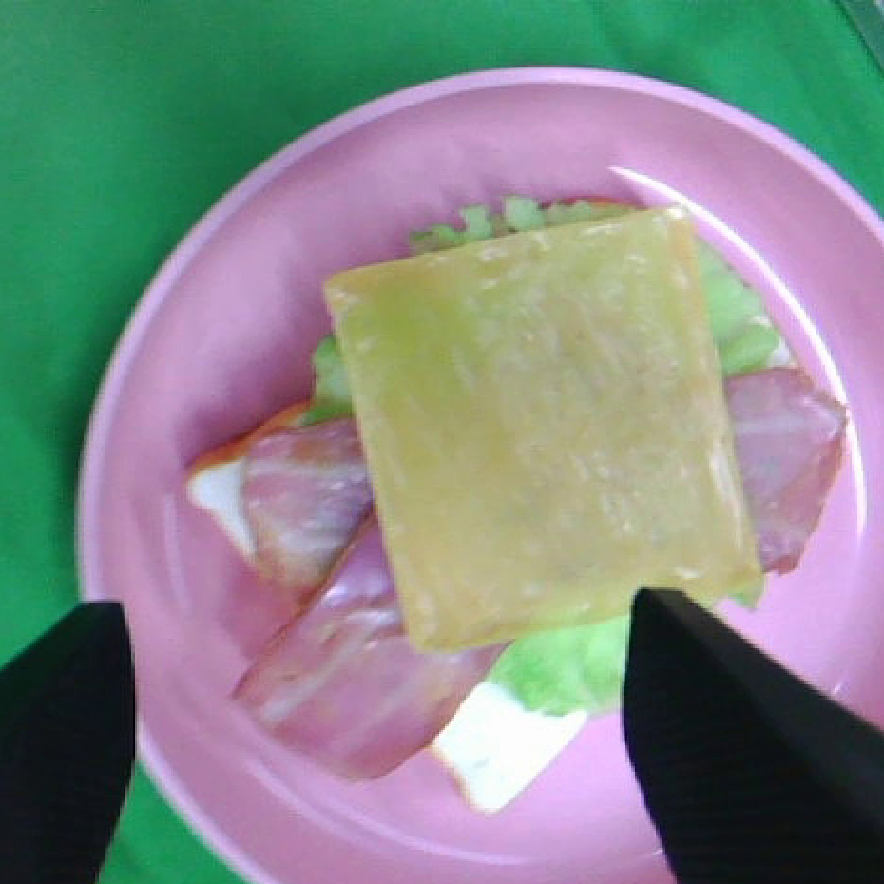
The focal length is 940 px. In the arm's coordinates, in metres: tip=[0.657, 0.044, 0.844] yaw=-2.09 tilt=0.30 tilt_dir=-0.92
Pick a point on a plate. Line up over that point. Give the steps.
Plate: pixel (875, 616)
Going straight down, the gripper lands at: (318, 525)
Gap right in the image ≈ 0.143 m
Gap up in the image ≈ -0.027 m
Image right, in the arm's axes = (cos(yaw), sin(yaw)) = (cos(-2.09), sin(-2.09)) = (-0.496, -0.868)
Image up, in the arm's axes = (-sin(yaw), cos(yaw)) = (0.868, -0.496)
Move = gap right * image right + gap up * image up = 0.143 * (-0.496, -0.868) + (-0.027) * (0.868, -0.496) = (-0.094, -0.111) m
Goal = tip + move = (0.657, 0.044) + (-0.094, -0.111) = (0.563, -0.067) m
Length of the move = sqrt((-0.094)^2 + (-0.111)^2) = 0.145 m
Lined up before moving (within 0.02 m)? 0.145 >= 0.02, so no
